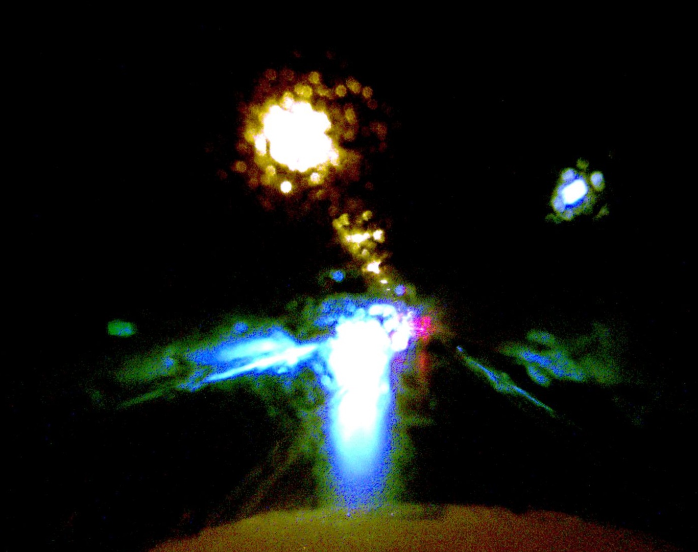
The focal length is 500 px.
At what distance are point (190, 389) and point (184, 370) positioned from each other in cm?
315

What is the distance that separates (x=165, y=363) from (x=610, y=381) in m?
11.0

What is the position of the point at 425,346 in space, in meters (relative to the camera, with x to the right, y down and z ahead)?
(4.07, 3.71, 26.06)

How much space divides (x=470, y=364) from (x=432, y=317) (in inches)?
410

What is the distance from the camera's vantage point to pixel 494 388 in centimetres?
1014

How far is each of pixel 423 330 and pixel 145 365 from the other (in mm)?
16028

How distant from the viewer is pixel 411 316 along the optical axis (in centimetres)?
2631

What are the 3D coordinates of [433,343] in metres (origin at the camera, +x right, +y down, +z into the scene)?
(4.52, 3.57, 26.08)

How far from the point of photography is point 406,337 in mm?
26208

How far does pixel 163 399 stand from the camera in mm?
10242

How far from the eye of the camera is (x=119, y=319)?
39.7 feet

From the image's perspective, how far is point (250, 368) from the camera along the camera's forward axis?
16117mm

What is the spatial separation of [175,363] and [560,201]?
11016 mm

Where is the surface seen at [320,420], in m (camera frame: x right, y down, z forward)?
(-0.43, 2.17, 7.45)

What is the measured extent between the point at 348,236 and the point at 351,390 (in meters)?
10.3

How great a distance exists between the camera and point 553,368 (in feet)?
38.4

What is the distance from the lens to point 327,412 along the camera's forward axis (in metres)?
8.18

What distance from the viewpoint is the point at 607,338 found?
29.1 feet
